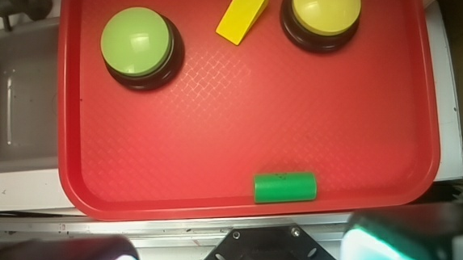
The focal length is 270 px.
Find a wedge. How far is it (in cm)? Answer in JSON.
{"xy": [243, 10], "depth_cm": 27.9}
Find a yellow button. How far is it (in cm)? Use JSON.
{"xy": [326, 2], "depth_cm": 25.6}
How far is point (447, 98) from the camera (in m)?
0.308
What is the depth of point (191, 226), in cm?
28.2
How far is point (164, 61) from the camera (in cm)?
26.7
